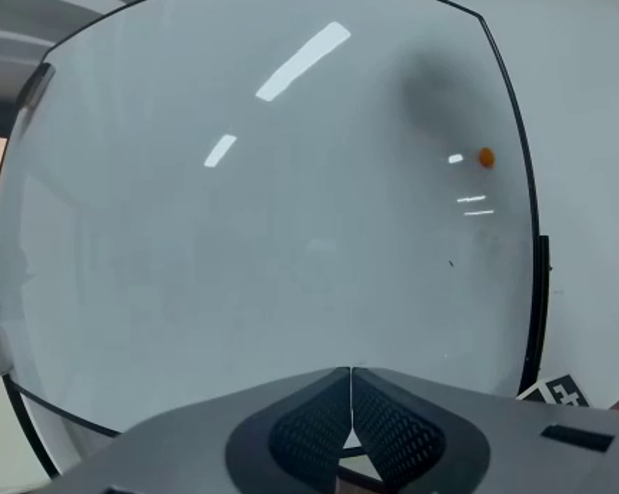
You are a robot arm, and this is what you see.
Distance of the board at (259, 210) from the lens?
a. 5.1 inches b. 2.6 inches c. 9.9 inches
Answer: c
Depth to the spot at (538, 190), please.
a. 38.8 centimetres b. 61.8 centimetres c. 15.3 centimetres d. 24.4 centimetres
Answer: d
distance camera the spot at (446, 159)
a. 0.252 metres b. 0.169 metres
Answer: a
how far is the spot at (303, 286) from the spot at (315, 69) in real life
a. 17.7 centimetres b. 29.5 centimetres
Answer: b
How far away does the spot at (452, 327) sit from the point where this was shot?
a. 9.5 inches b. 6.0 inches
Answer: a
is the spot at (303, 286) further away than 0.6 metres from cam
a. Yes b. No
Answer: b
